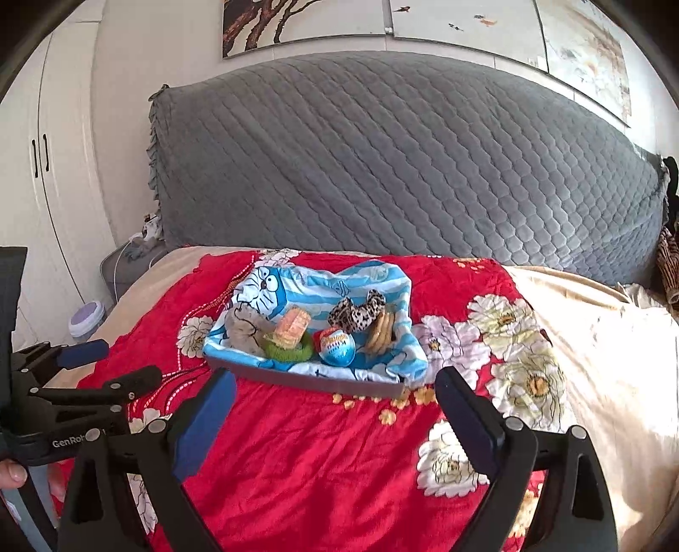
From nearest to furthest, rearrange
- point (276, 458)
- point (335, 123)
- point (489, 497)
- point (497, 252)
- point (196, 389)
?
point (489, 497) → point (276, 458) → point (196, 389) → point (335, 123) → point (497, 252)

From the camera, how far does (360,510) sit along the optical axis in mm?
186

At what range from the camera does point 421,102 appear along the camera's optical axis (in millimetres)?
537

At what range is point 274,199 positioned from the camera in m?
0.696

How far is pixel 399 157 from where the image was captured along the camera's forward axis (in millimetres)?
605

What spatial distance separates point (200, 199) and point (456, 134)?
76.3cm

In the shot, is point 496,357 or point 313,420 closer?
point 313,420

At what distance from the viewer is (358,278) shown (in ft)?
1.567

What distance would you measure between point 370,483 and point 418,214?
0.609m

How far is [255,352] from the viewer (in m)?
0.346

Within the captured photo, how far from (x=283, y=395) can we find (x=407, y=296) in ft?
0.803

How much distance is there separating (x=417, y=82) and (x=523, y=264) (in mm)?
592

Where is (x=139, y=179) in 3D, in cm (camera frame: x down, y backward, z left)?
(-55.7, -104.9, 108.7)

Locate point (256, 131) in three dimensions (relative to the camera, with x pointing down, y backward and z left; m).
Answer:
(-0.408, -0.626, 0.230)

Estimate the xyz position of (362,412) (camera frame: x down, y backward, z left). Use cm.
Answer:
(17.2, -29.7, -2.9)

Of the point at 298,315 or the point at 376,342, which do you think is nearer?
the point at 376,342

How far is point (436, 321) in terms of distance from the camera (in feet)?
1.389

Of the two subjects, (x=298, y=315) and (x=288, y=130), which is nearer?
(x=298, y=315)

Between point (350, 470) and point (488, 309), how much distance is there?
0.361 m

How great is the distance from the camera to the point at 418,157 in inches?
23.46

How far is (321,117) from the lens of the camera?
0.596 meters

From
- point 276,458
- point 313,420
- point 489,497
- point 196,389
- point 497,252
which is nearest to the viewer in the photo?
point 489,497

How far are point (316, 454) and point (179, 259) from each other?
0.693 metres
